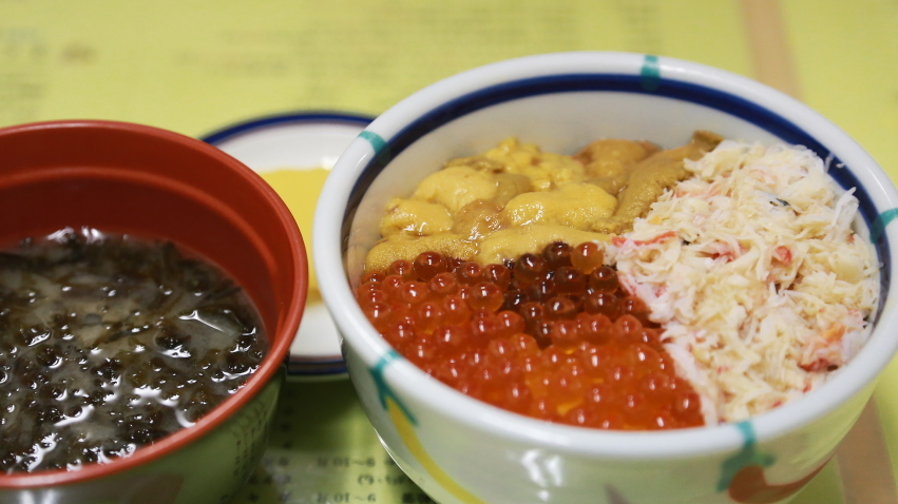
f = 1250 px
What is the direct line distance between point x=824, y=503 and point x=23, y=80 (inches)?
distance from point x=824, y=503 to point x=23, y=80 is roughly 10.7 inches
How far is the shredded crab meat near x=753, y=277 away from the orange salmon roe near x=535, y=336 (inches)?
The real-world distance between the shredded crab meat near x=753, y=277 and the orange salmon roe near x=535, y=336 is approximately 1.9 inches.
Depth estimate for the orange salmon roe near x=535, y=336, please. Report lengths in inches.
The orange salmon roe near x=535, y=336 has a depth from the camera of 10.6 inches.
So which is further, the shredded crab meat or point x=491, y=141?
Of the shredded crab meat and point x=491, y=141, the one farther from the camera is point x=491, y=141.
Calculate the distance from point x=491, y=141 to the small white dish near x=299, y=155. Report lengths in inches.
As the crow flies, point x=491, y=141 to the small white dish near x=299, y=155 is 2.8 inches.
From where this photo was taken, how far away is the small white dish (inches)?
The range from the camera to the small white dish is 14.3 inches.
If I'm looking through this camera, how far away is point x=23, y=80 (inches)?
Along the camera's viewing axis, point x=23, y=80 is 15.9 inches out.
